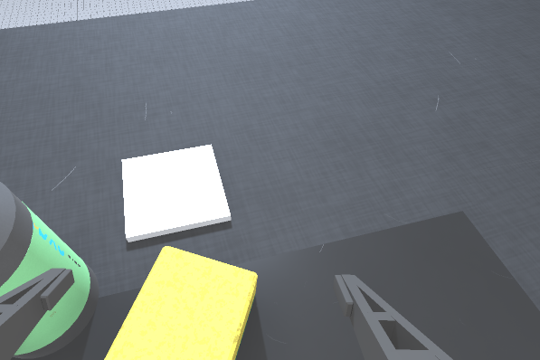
Q1. Using the camera on my hand, how far up or down is the sponge near 175,343 from where I point?
A1. down: 5.7 cm

Q2. Distance from the jaw tips to the sponge near 175,343 along the approach axis?
A2. 2.3 cm

Q3. In the wrist-mounted camera's picture, how far above or below the tool's aim does the surface at 178,328 appear?
A3. down: 5.3 cm

Q4. Right or left: which way to slide the gripper toward the sponge near 175,343?
A4. left

